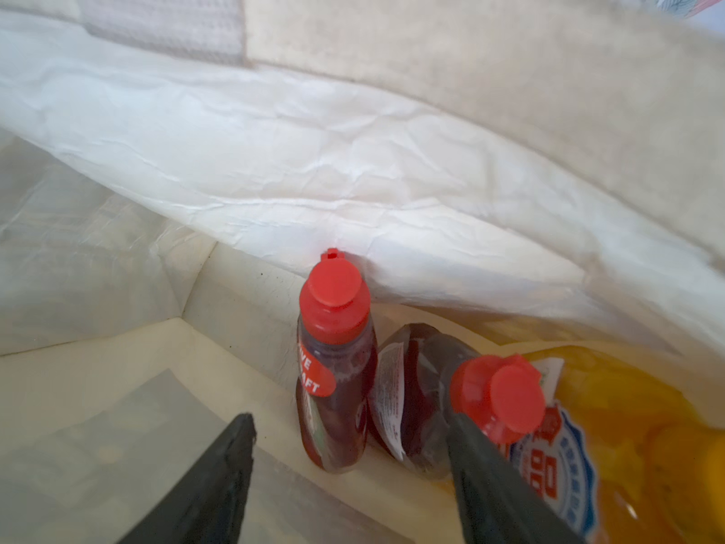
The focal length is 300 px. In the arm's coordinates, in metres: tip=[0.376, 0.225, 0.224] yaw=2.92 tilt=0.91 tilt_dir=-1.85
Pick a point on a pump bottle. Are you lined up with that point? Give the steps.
Pump bottle: pixel (640, 424)
Spot straight below the gripper: (342, 428)
Error right in the picture ≈ 0.107 m
Error up in the picture ≈ 0.003 m
Picture right, in the arm's axes = (cos(yaw), sin(yaw)) = (cos(2.92), sin(2.92)) = (-0.976, 0.220)
Picture up, in the arm's axes = (-sin(yaw), cos(yaw)) = (-0.220, -0.976)
Move = error right · picture right + error up · picture up = 0.107 · (-0.976, 0.220) + 0.003 · (-0.220, -0.976) = (-0.105, 0.021) m
Goal = tip + move = (0.376, 0.225) + (-0.105, 0.021) = (0.271, 0.246) m
Distance to move = √((-0.105)² + 0.021²) = 0.107 m
Lined up (within 0.02 m)? 0.107 ≥ 0.02, so no
